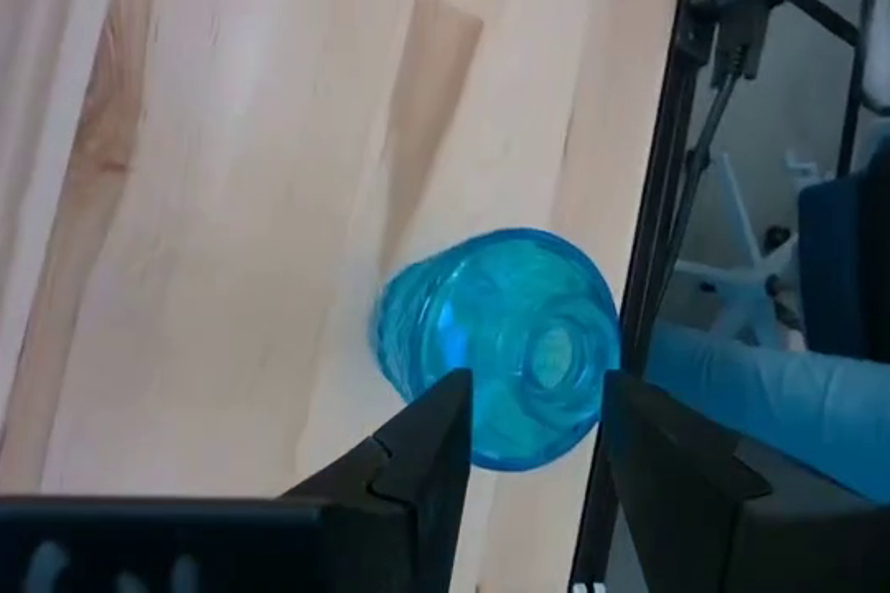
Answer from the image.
**With view-space z negative in front of the camera, would the teal vase located at x=501, y=346 or the black rail located at x=633, y=297 have a z of smaller magnitude? Answer the black rail located at x=633, y=297 or the teal vase located at x=501, y=346.**
the teal vase

**From the wrist camera's view, if the gripper slides right, is it moving away from or toward the black rail located at x=633, y=297?**
toward

**If this photo were rotated 180 degrees, would the black rail located at x=633, y=297 end up right of centre?**
no

